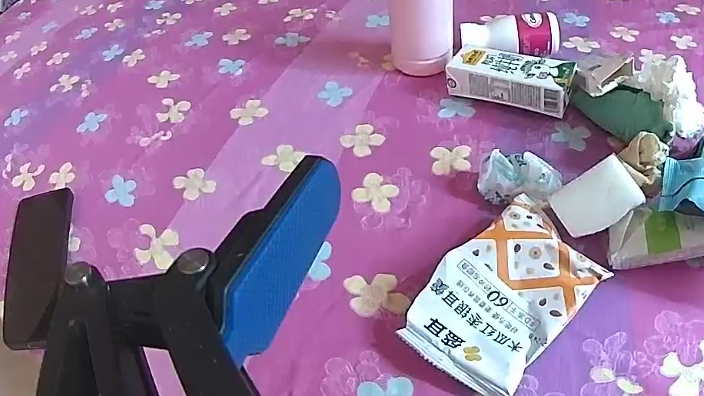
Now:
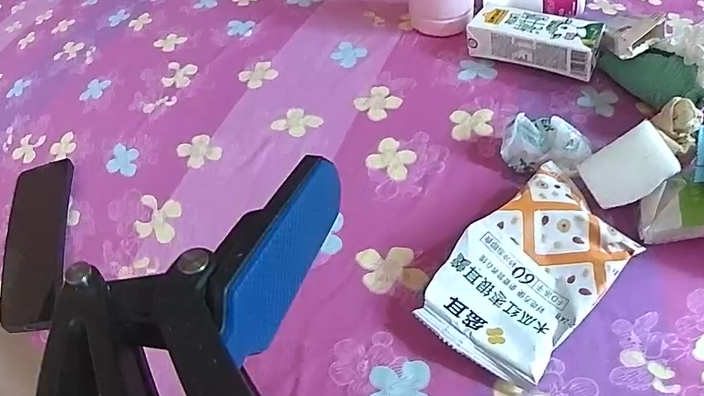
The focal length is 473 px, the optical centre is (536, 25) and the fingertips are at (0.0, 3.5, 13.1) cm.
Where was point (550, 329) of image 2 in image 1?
[523, 347]
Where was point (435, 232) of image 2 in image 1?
[417, 260]
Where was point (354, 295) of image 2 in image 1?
[343, 317]
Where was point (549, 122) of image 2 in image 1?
[522, 158]
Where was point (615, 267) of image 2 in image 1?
[584, 291]
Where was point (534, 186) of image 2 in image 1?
[507, 217]
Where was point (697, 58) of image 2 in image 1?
[663, 94]
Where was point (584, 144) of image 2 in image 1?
[555, 178]
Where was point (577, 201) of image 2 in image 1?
[548, 231]
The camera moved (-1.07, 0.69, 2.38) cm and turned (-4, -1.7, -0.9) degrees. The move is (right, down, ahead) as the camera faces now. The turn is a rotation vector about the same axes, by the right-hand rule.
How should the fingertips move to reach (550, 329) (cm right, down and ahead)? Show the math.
Same point in image 1: (523, 347)
Lens distortion: too large to triangulate
Estimated depth ≈ 21.6 cm
Right of the camera ≈ 0.7 cm
Down from the camera ≈ 16.3 cm
From the fingertips = (right, down, depth) − fingertips = (0.7, 16.3, 21.6) − (0.0, 3.5, 13.1) = (0.7, 12.8, 8.5) cm
Between the fingers? no
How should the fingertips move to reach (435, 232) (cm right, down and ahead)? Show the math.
Same point in image 1: (417, 260)
Lens distortion: too large to triangulate
Estimated depth ≈ 27.8 cm
Right of the camera ≈ -6.5 cm
Down from the camera ≈ 13.3 cm
From the fingertips = (right, down, depth) − fingertips = (-6.5, 13.3, 27.8) − (0.0, 3.5, 13.1) = (-6.5, 9.8, 14.7) cm
Between the fingers? no
